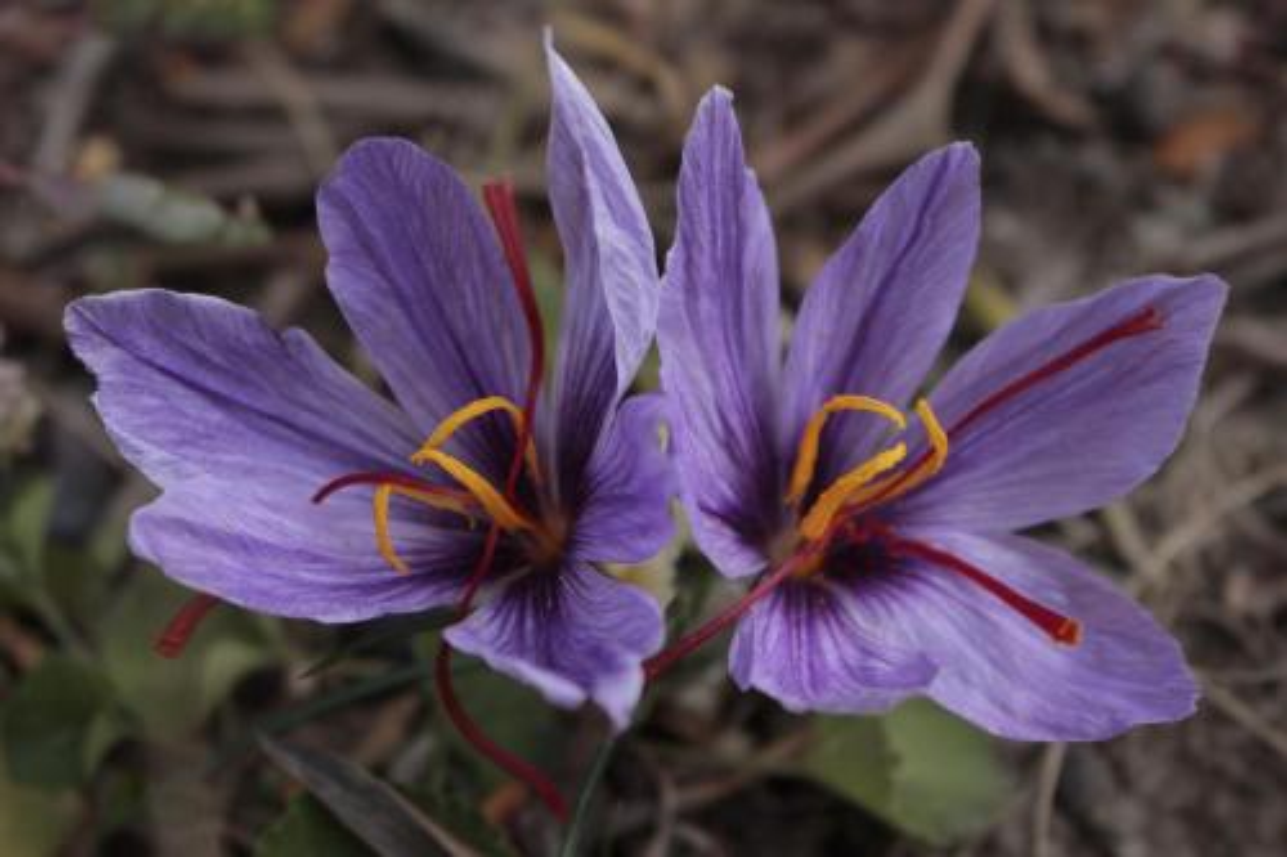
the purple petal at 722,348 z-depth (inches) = 7.3
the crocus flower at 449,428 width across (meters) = 0.040
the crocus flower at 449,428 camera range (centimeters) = 17.8
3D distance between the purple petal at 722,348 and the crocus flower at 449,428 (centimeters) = 2.1
